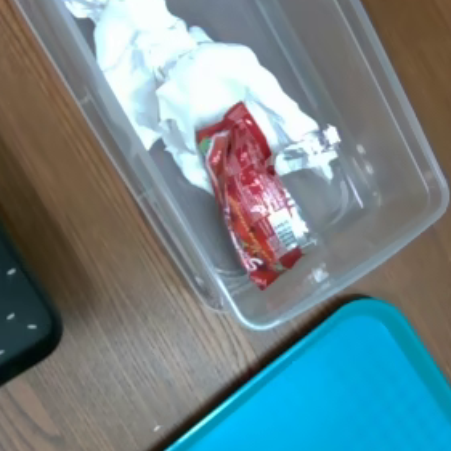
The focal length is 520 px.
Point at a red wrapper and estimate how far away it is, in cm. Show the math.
Location: (267, 227)
Endpoints: (218, 124), (286, 271)
Span in the image = √((286 − 218)² + (271 − 124)²) = 162 px
True span ≈ 12.4 cm
Distance = focal length × true span ÷ span in the image = 520 × 12.4 ÷ 162 = 39.8 cm
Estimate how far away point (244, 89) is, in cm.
38.3
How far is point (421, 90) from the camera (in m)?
0.49
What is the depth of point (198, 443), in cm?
42.3
